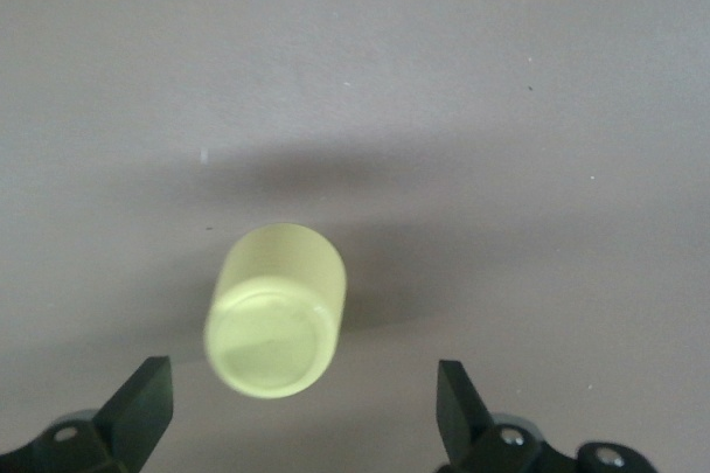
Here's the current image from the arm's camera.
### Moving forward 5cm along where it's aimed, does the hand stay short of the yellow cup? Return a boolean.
false

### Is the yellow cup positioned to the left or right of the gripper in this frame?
left

